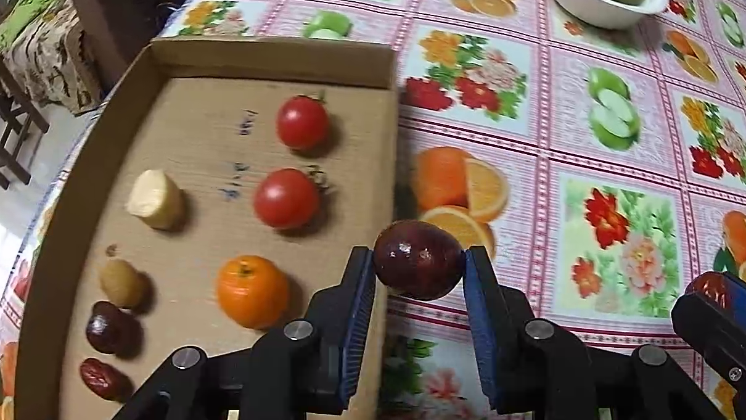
depth order the fruit-print tablecloth near x=622, y=100 vs the small tan fruit near x=122, y=283 - farther:
The fruit-print tablecloth
depth order the pale peeled chunk near x=155, y=199 vs the smooth dark-red fruit near x=418, y=259 - farther:
The pale peeled chunk
the smooth dark-red fruit near x=418, y=259 aperture needed:
29 mm
camera depth of the cardboard tray near x=270, y=50:
247 mm
